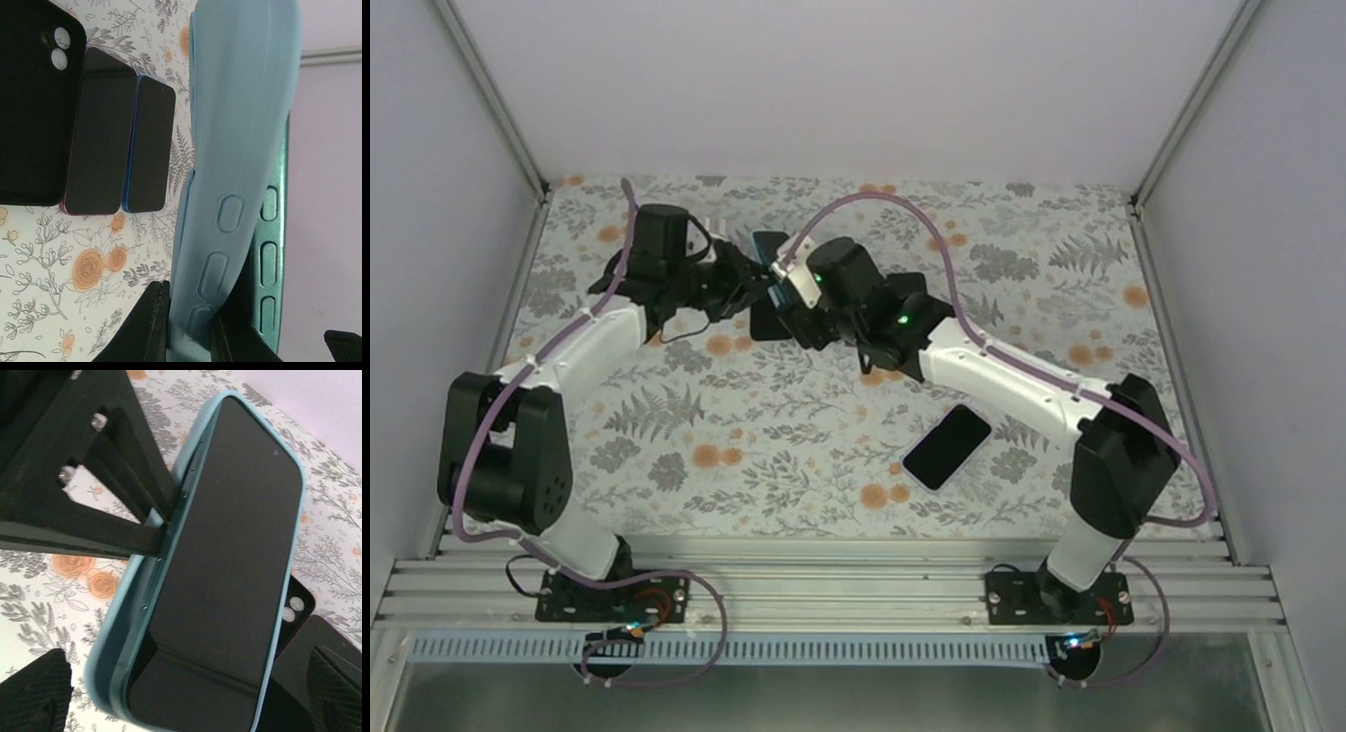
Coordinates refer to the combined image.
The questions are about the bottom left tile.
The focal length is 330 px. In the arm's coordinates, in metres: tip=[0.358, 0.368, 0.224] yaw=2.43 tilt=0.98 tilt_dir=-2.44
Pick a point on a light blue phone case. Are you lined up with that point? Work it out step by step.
Light blue phone case: pixel (116, 653)
Where the gripper would land, going straight down: (180, 678)
Offset right in the image ≈ -0.023 m
Offset up in the image ≈ 0.007 m
Image right, in the arm's axes = (cos(yaw), sin(yaw)) = (cos(2.43), sin(2.43)) = (-0.757, 0.653)
Image up, in the arm's axes = (-sin(yaw), cos(yaw)) = (-0.653, -0.757)
Move = offset right × image right + offset up × image up = -0.023 × (-0.757, 0.653) + 0.007 × (-0.653, -0.757) = (0.013, -0.020) m
Goal = tip + move = (0.358, 0.368) + (0.013, -0.020) = (0.371, 0.348) m
Distance to move = √(0.013² + (-0.020)²) = 0.024 m
Lined up (within 0.02 m)? 0.024 ≥ 0.02, so no
